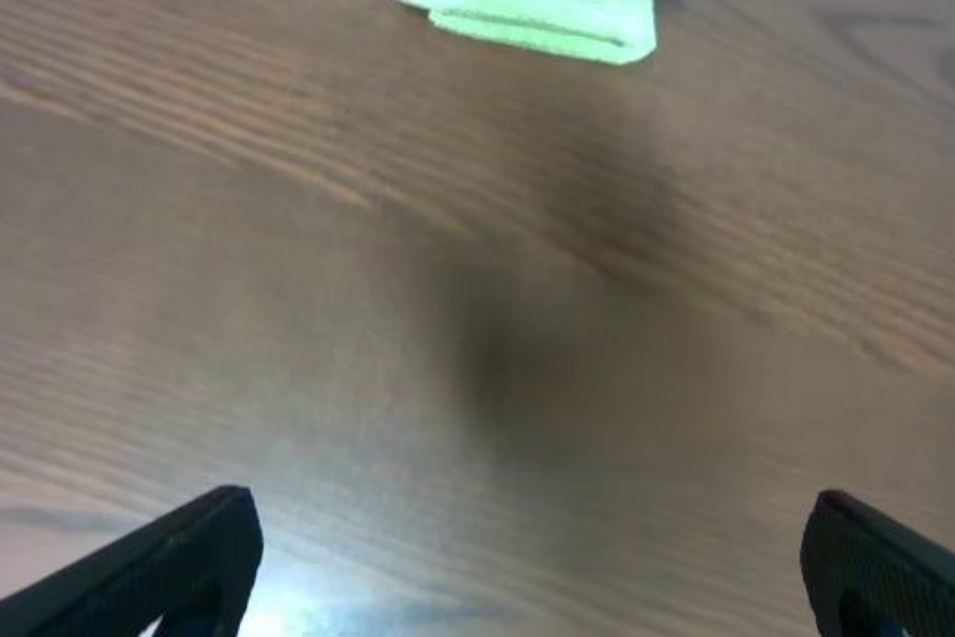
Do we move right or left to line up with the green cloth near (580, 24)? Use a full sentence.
The green cloth near (580, 24) is positioned to the gripper's right.

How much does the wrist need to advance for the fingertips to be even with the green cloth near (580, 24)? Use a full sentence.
Counting only the direction the gripper points, the green cloth near (580, 24) is ahead of the jaw tips by 326mm.

